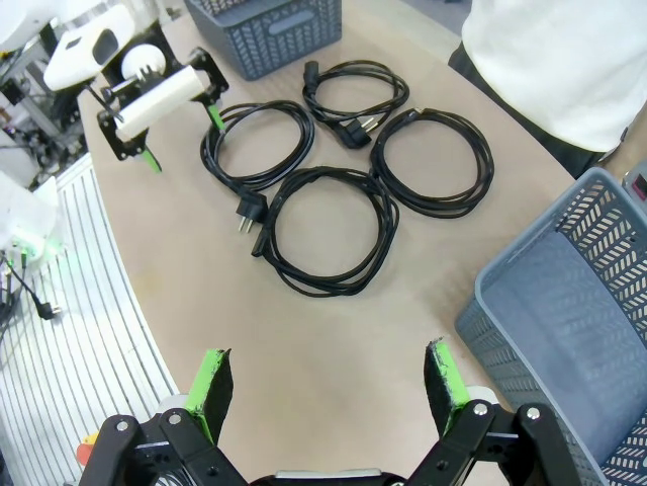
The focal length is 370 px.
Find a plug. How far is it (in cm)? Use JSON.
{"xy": [253, 207], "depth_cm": 43.2}
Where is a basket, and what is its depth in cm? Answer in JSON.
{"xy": [553, 321], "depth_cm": 37.0}
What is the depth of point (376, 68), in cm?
55.4
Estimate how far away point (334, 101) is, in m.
0.531
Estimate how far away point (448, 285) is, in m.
0.406
